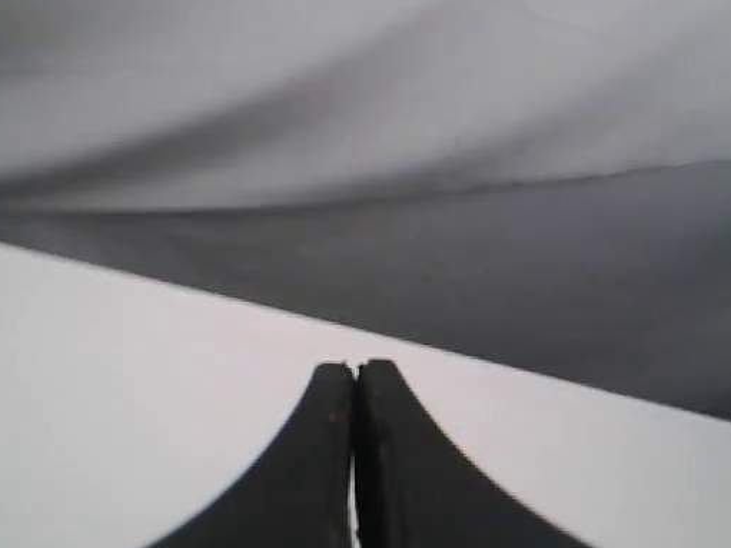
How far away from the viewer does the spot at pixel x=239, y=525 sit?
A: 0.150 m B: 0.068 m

B

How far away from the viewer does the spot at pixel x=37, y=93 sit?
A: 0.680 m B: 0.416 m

A

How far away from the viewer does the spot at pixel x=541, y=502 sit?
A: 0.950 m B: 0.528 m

B

